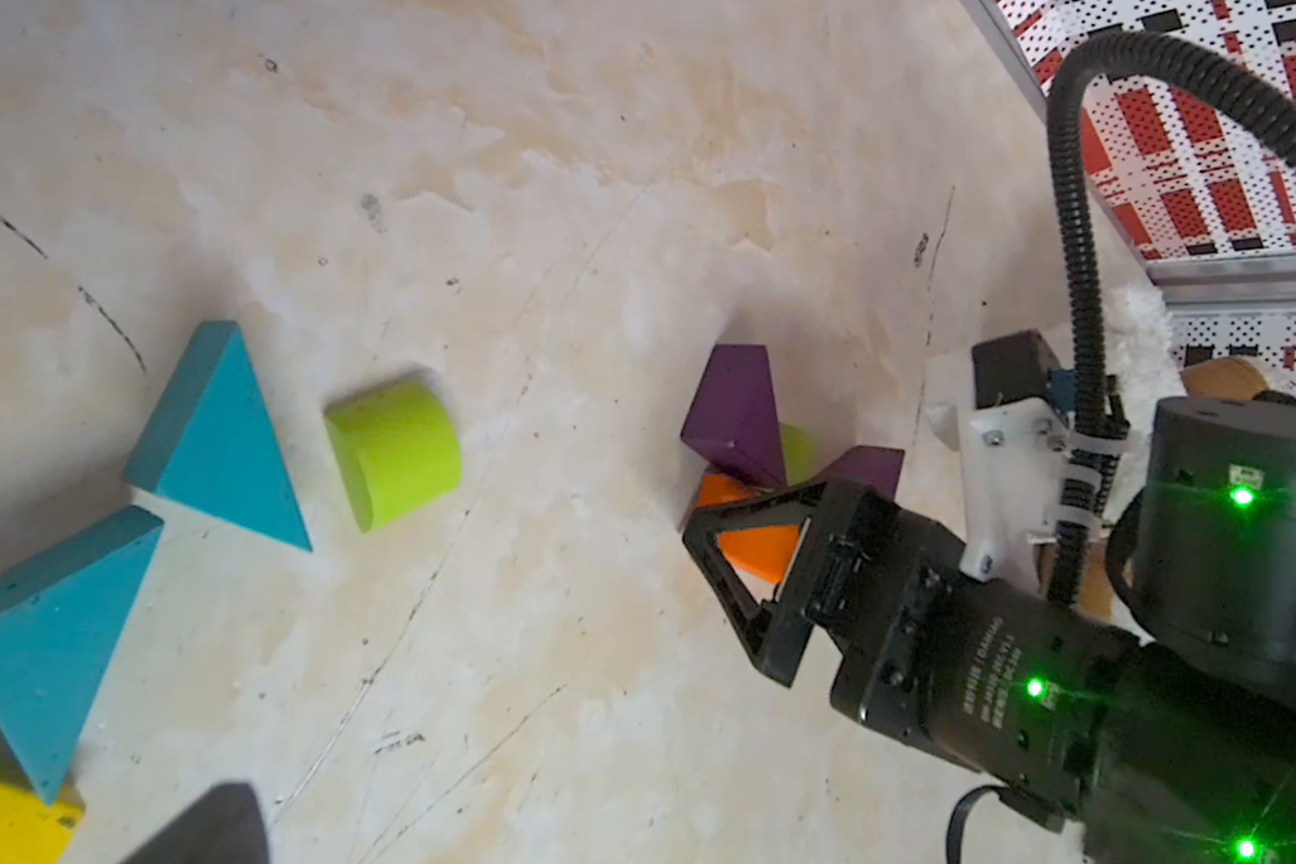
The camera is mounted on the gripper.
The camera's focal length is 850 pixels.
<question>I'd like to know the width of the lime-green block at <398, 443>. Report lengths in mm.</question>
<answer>about 34 mm</answer>
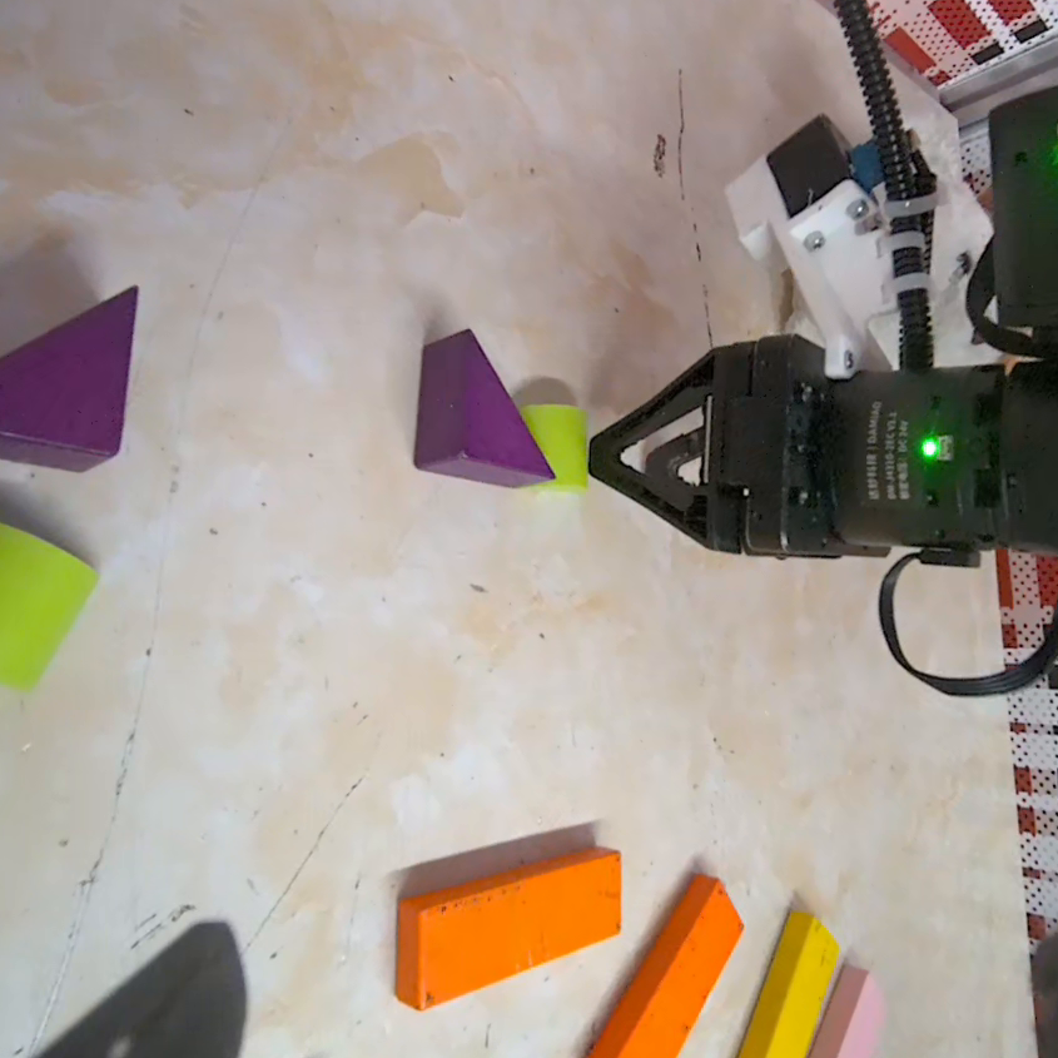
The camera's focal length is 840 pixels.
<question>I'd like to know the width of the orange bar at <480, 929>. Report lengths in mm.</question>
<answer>about 33 mm</answer>
